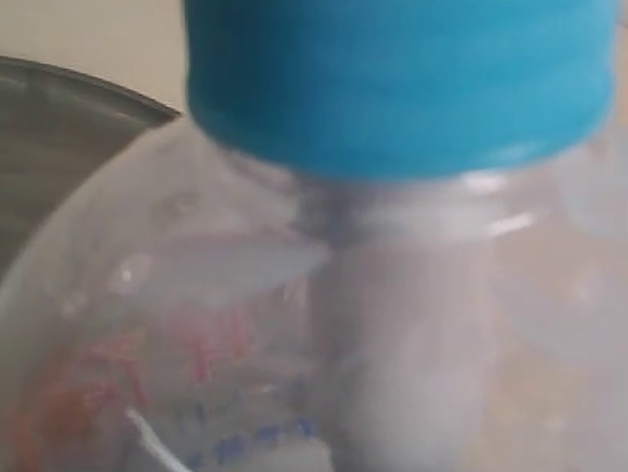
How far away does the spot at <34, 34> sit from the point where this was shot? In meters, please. The spot at <34, 34> has a depth from the camera of 0.349m.
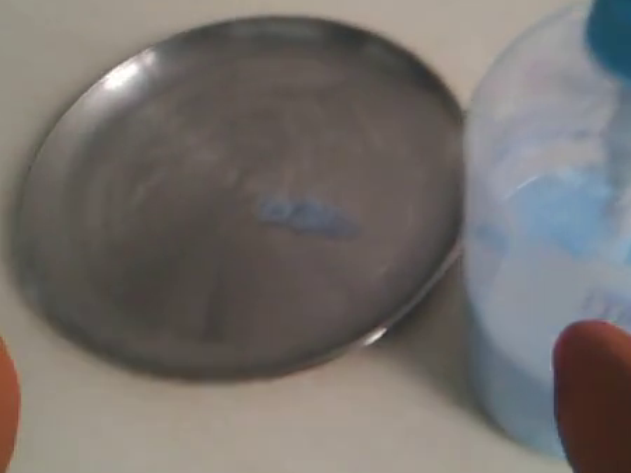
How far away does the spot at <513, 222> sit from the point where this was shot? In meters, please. The spot at <513, 222> has a depth from the camera of 0.175m.
